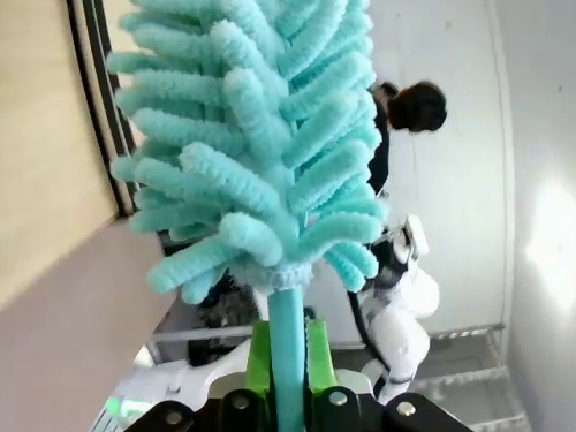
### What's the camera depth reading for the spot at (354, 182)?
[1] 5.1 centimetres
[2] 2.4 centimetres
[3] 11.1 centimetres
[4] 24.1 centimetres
[3] 11.1 centimetres

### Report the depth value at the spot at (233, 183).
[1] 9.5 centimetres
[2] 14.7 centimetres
[1] 9.5 centimetres

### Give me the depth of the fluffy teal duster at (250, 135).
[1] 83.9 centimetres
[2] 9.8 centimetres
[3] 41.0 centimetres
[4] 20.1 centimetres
[2] 9.8 centimetres

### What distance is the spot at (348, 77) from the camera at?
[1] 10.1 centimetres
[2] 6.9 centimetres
[1] 10.1 centimetres

